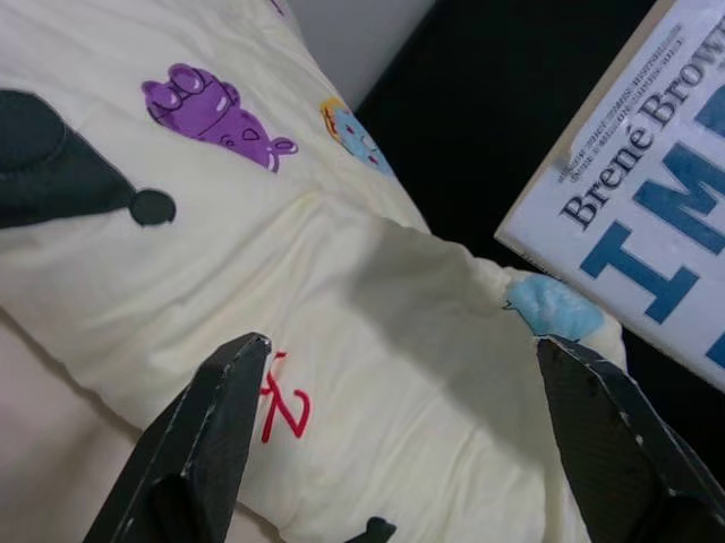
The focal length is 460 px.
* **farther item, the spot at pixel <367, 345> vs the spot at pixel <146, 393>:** the spot at pixel <367, 345>
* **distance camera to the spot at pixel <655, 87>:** 7.5 in
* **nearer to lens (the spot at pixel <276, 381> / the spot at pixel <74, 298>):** the spot at pixel <74, 298>
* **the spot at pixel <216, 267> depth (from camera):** 8.5 in
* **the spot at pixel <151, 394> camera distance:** 7.6 in
